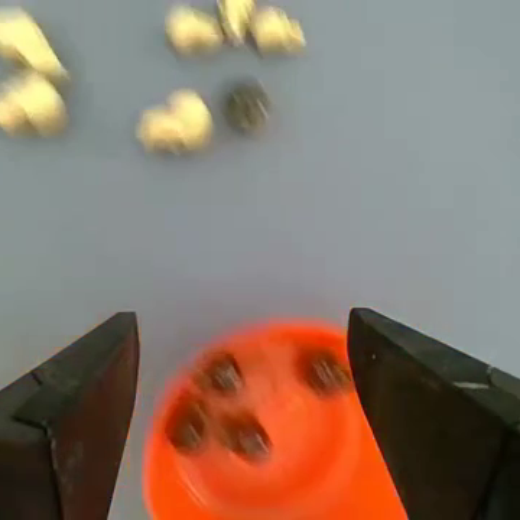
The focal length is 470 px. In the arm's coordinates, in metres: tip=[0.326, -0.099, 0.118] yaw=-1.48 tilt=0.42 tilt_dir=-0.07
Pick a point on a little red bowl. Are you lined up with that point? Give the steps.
Little red bowl: pixel (260, 412)
Going straight down, the gripper lands at: (202, 310)
Error right in the picture: about 0.029 m
Error up in the picture: about -0.050 m
Picture right, in the arm's axes = (cos(yaw), sin(yaw)) = (cos(-1.48), sin(-1.48)) = (0.091, -0.996)
Picture up, in the arm's axes = (-sin(yaw), cos(yaw)) = (0.996, 0.091)
Move = error right * picture right + error up * picture up = 0.029 * (0.091, -0.996) + (-0.050) * (0.996, 0.091) = (-0.047, -0.033) m
Target = tip + move = (0.326, -0.099) + (-0.047, -0.033) = (0.279, -0.132) m
Length of the move = sqrt((-0.047)^2 + (-0.033)^2) = 0.057 m
Lined up (within 0.02 m)? 0.057 >= 0.02, so no
